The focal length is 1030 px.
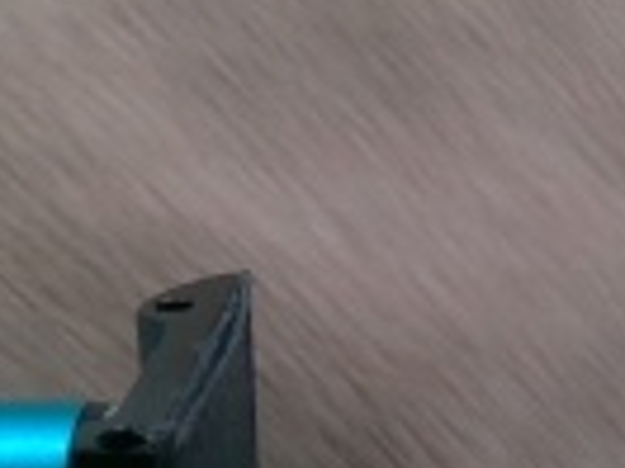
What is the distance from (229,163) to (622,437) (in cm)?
8.5

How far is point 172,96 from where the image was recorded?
20.3cm

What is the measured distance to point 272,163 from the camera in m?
0.191

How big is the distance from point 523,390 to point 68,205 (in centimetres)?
8.6

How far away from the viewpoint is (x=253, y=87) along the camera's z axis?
20.3 cm

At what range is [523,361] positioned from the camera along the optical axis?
0.169m

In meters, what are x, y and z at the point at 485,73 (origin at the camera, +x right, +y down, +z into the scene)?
(0.034, -0.031, 0.202)

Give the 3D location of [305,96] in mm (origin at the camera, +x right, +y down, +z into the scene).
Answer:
(-1, -26, 200)

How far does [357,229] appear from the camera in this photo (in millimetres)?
181

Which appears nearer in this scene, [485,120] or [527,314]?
[527,314]

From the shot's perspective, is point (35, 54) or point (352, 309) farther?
point (35, 54)

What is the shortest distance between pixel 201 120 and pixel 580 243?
2.93 inches

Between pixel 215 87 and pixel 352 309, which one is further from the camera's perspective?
pixel 215 87

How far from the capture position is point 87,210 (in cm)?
18.7

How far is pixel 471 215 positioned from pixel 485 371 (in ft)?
0.100

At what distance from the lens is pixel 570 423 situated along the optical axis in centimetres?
16.3

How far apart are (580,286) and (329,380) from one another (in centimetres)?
4.8

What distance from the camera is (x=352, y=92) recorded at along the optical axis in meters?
0.200

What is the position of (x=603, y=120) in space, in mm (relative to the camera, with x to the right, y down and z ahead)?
(56, -22, 196)

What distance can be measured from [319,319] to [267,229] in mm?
21

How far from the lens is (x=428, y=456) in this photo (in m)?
0.158
